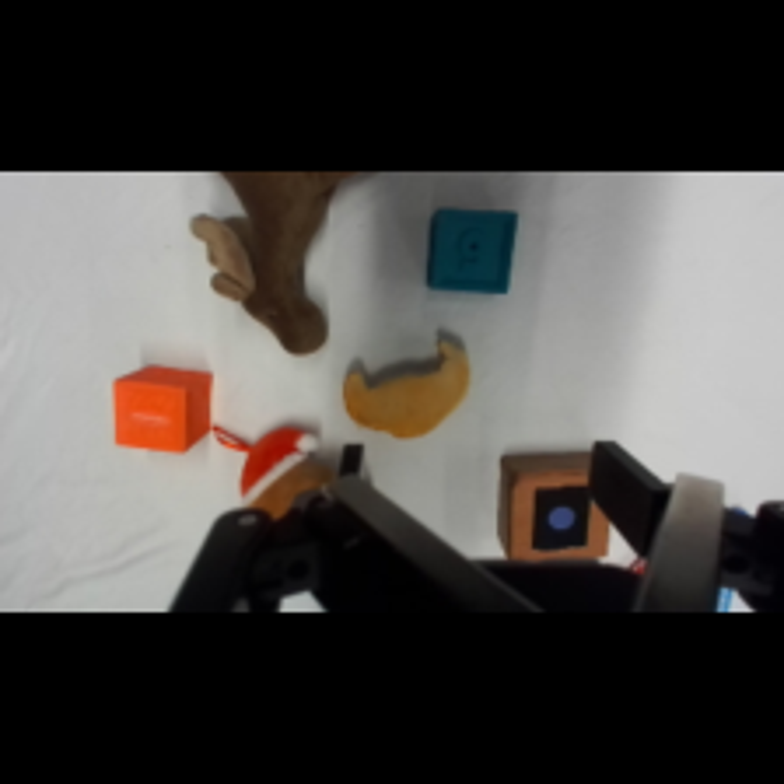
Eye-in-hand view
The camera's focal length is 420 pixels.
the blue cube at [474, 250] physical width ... 6.0 centimeters
